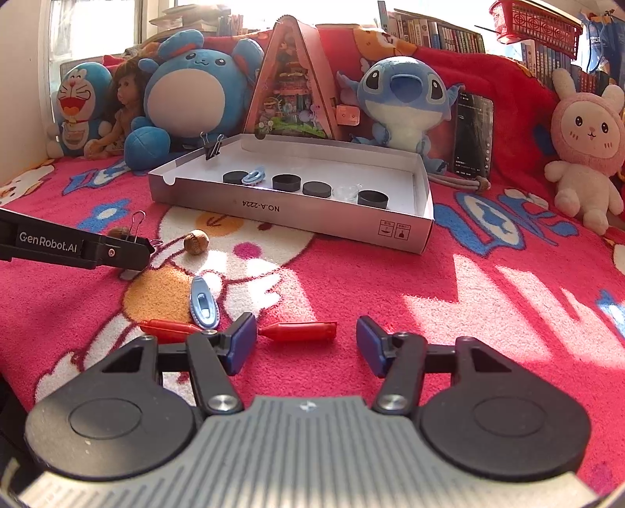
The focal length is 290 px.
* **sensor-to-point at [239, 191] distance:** 261 mm
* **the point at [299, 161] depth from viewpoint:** 433 mm
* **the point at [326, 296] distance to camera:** 198 mm
